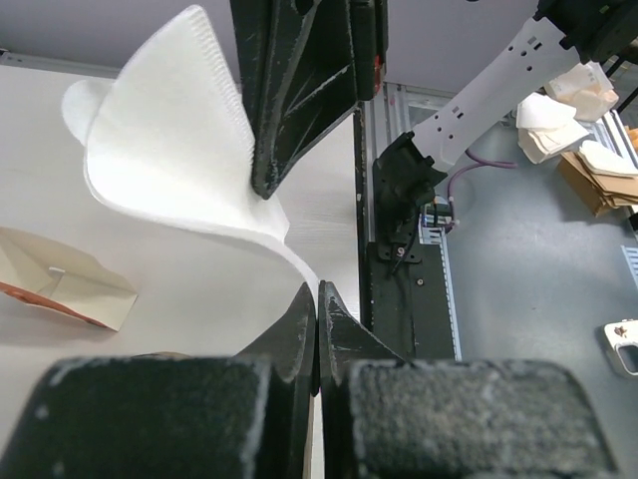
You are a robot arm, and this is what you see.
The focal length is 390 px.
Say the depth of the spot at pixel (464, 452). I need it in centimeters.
3.0 cm
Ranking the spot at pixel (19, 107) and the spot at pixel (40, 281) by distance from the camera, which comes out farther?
The spot at pixel (19, 107)
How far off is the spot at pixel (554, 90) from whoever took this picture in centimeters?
81.0 cm
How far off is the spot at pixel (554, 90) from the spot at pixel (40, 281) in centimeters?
98.1 cm
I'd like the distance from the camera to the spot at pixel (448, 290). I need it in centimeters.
59.7 cm
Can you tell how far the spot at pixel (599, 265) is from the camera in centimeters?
66.4 cm
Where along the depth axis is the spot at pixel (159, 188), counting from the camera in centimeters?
13.6 cm
